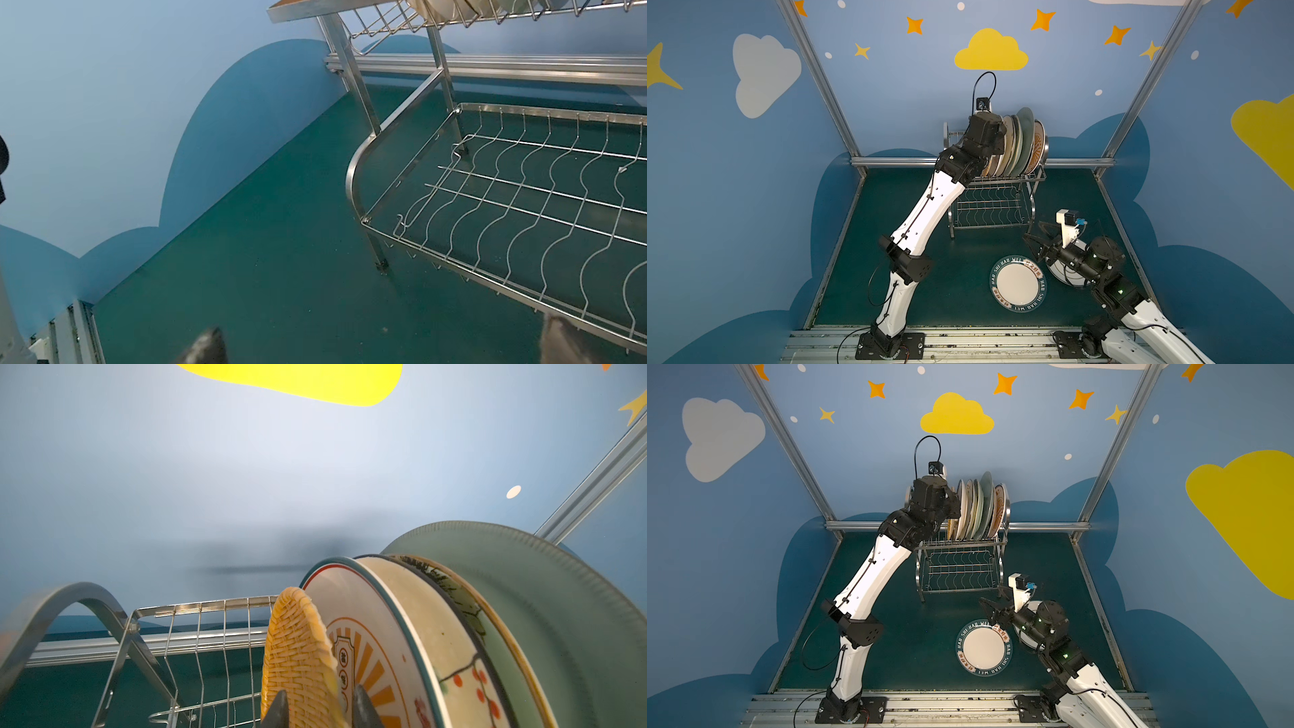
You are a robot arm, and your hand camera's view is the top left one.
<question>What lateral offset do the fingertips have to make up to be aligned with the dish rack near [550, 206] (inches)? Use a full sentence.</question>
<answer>The lateral shift required before the jaws line up with the dish rack near [550, 206] is 9 inches to the right.</answer>
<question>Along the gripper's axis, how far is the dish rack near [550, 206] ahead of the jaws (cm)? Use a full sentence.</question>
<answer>Only counting the approach direction, the dish rack near [550, 206] is forward of the fingertip plane by 30 centimeters.</answer>
